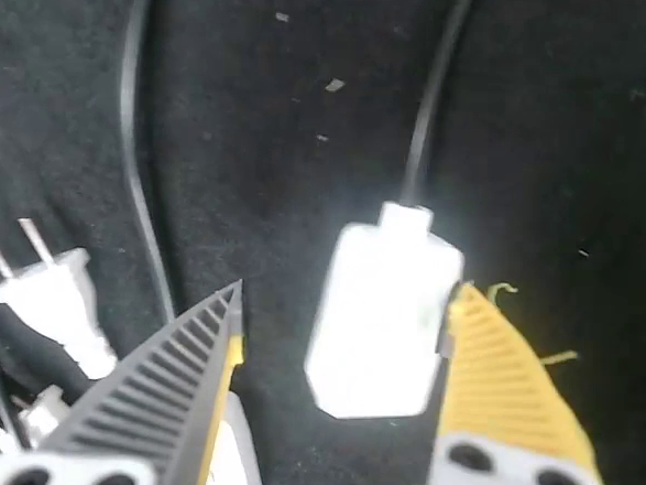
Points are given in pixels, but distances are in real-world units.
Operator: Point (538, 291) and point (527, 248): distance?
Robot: 0.013 m.
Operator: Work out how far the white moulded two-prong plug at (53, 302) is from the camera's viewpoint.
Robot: 0.123 m.
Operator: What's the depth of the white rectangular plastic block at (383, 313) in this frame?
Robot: 0.120 m.
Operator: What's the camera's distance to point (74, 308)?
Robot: 0.128 m.
